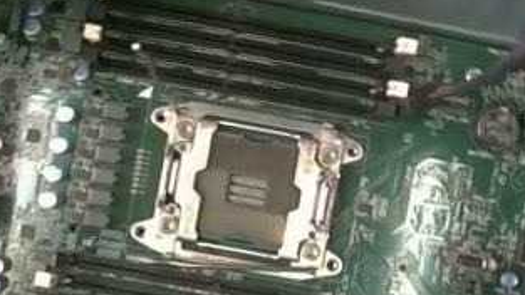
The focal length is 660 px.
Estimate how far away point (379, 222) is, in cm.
32.1
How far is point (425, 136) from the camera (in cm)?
32.1
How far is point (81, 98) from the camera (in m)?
0.317
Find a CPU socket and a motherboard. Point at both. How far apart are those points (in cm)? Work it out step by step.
CPU socket: pixel (247, 195), depth ~ 31.8 cm
Motherboard: pixel (190, 222), depth ~ 31.5 cm
Difference across the image ~ 3.0 cm
Depth difference = 31.8 - 31.5 = 0.3 cm
Distance = sqrt(difference across the image**2 + depth difference**2) = sqrt(3.0**2 + 0.3**2) = 3.0 cm
